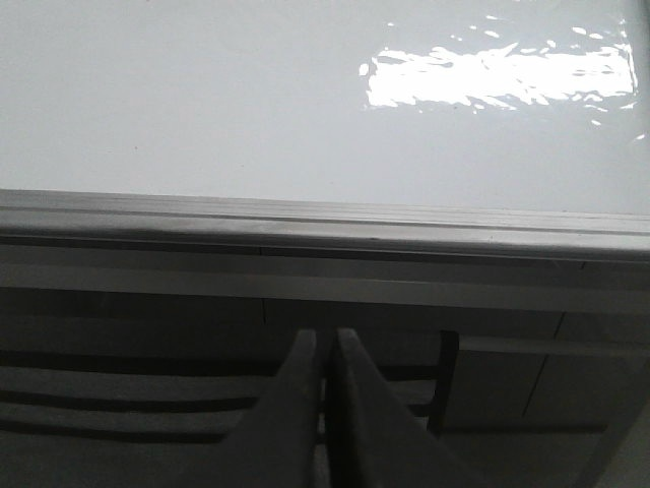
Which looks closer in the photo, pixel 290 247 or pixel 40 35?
pixel 290 247

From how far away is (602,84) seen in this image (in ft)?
0.80

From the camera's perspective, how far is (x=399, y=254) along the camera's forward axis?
0.23 m

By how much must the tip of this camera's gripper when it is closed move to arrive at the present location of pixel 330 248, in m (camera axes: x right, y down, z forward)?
(0.003, -0.022, 0.112)

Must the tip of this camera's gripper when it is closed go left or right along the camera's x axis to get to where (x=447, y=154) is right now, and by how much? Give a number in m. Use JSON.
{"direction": "right", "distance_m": 0.059}

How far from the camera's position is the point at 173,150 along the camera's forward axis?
0.24 m

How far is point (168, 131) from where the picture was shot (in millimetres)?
246

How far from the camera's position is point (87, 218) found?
0.765ft

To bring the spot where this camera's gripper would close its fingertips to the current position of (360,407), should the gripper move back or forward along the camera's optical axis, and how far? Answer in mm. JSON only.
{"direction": "back", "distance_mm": 35}

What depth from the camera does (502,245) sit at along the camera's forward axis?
228 millimetres

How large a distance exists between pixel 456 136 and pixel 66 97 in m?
0.19

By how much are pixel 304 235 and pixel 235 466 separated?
0.17m

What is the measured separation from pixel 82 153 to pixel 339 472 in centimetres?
21.3

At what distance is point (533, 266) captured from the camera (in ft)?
0.74

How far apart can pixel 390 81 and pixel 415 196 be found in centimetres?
5.9

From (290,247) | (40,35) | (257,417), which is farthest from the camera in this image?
(40,35)

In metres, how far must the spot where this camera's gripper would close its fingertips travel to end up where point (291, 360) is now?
0.02

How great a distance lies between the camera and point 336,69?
9.80 inches

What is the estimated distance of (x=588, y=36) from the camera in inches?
9.77

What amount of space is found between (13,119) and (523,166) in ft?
0.81

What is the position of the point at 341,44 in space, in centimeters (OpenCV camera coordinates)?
(0.8, -9.0, 25.1)

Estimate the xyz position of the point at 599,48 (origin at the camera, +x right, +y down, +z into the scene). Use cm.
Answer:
(13.4, -8.5, 24.7)

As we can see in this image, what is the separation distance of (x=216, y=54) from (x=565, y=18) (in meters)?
0.17

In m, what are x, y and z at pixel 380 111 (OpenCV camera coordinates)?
(0.027, -0.055, 0.244)

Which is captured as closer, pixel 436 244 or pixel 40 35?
pixel 436 244

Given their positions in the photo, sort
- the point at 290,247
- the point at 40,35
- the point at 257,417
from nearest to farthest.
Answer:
the point at 257,417, the point at 290,247, the point at 40,35

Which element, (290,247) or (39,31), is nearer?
(290,247)
